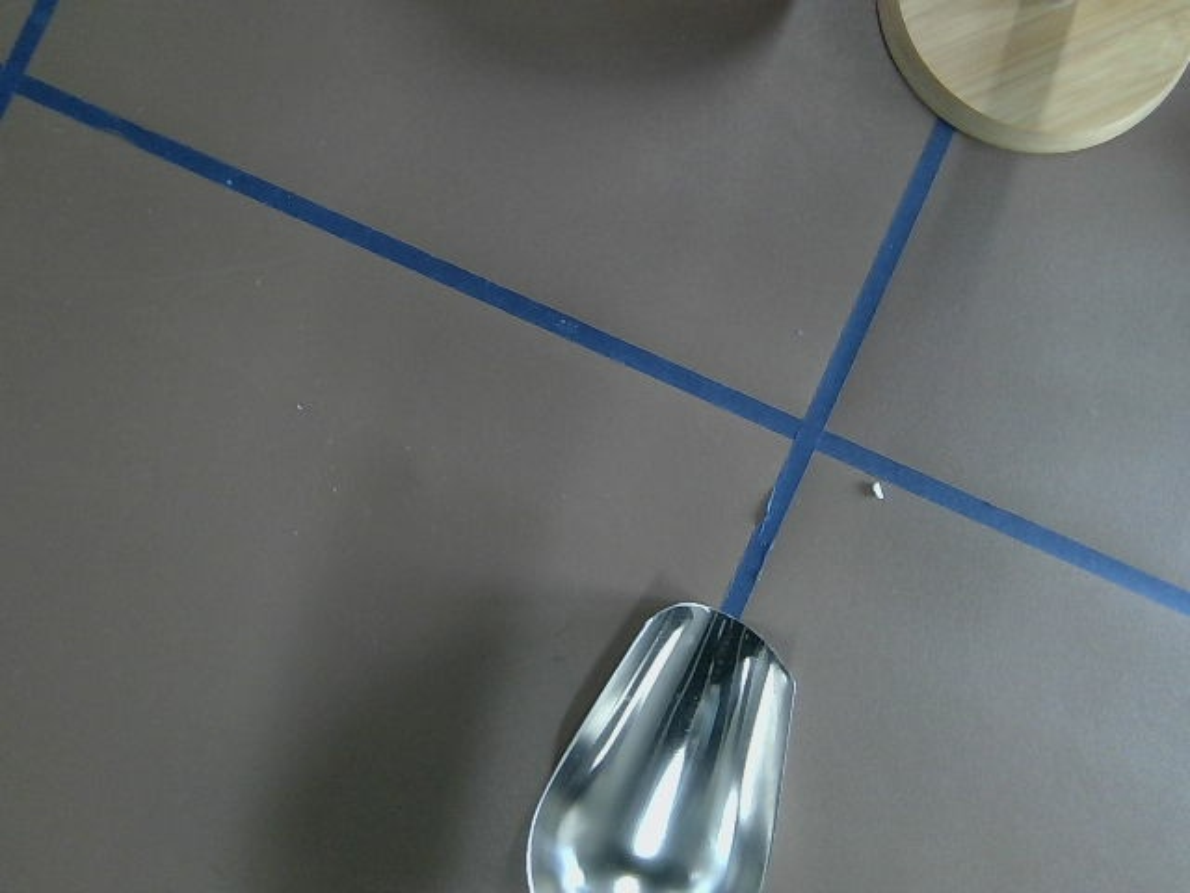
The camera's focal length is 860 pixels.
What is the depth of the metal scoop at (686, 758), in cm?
38.1
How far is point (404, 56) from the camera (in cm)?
39.6
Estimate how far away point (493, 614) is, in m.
0.386
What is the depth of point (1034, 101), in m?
0.390
